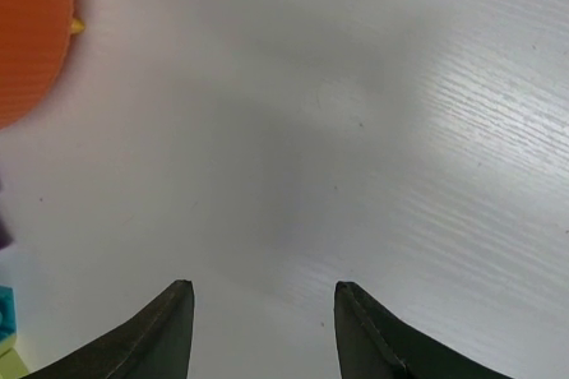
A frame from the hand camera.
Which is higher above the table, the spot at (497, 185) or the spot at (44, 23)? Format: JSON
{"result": "spot at (44, 23)"}

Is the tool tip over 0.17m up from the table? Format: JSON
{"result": false}

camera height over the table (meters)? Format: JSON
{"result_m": 0.245}

